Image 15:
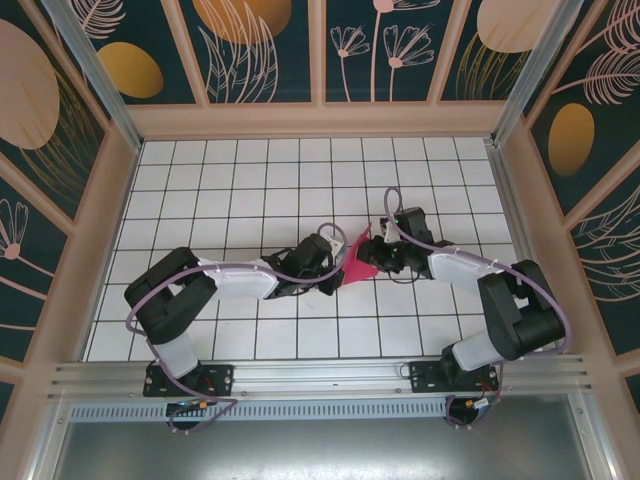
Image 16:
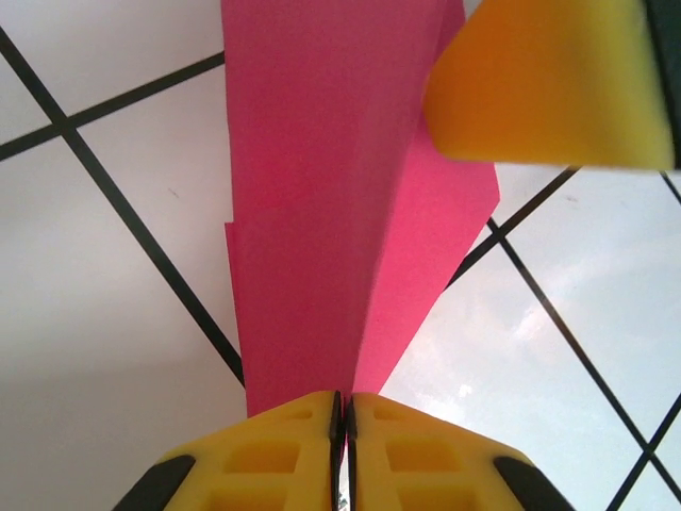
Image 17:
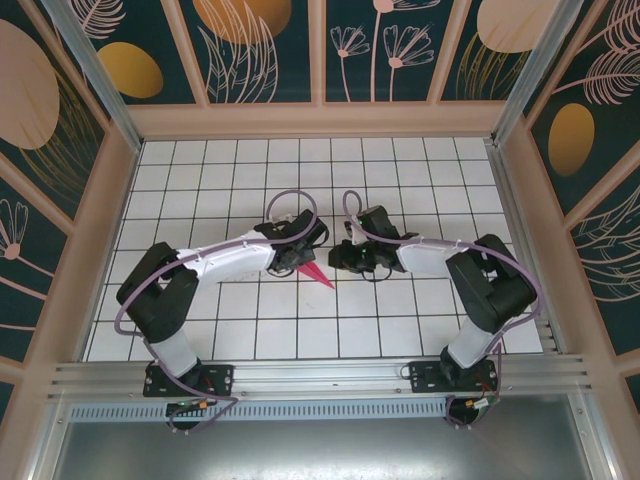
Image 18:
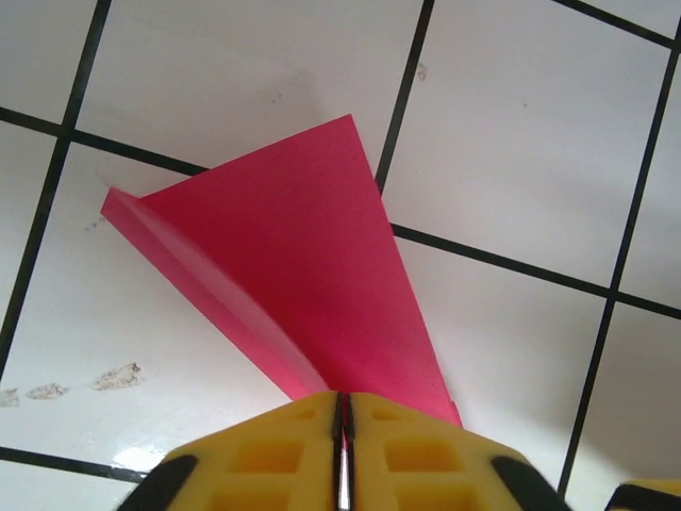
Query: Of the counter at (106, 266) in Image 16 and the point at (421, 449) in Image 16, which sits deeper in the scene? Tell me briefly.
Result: Looks like the counter at (106, 266) in Image 16.
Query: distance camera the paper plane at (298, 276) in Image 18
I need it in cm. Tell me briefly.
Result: About 14.0 centimetres.
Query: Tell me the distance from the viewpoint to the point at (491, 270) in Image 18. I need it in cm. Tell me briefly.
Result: 15.2 centimetres.
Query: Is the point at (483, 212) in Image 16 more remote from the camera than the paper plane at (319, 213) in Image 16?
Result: yes
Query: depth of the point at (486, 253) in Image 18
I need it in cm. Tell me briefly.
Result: Close to 15.2 centimetres.
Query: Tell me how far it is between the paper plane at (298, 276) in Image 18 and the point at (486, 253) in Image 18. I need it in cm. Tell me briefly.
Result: It's about 6.8 centimetres.
